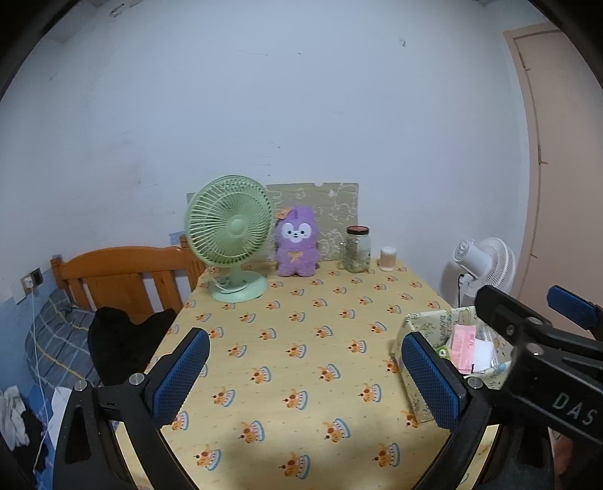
1. How much distance separates the camera from the spot at pixel 345,423?
a: 26.8cm
b: 48.6cm
c: 8.1cm
d: 14.8cm
a
2. How much distance separates the camera from the spot at pixel 348,313?
a: 7.5cm
b: 27.7cm
c: 14.4cm
d: 53.2cm
d
3. How much distance separates the camera from the purple plush toy near 297,243?
a: 49.2cm
b: 142.7cm
c: 100.1cm
d: 70.2cm
d
4. How much distance separates the camera from the box near 433,328?
a: 49.6cm
b: 34.7cm
b
5. How much distance separates the camera from the green desk fan near 230,238?
a: 183.2cm
b: 48.9cm
c: 94.7cm
d: 25.3cm
b
6. How much distance separates the camera from the small container near 388,258?
a: 72.7cm
b: 17.6cm
c: 45.3cm
d: 28.2cm
a
7. How far is the wooden bed near 124,279 from me, looking through this camera?
a: 141.5cm
b: 75.0cm
c: 267.1cm
d: 504.1cm
b
8. I want to know how far the spot at pixel 238,443 is from the camera.
a: 23.6cm
b: 15.5cm
c: 36.1cm
a
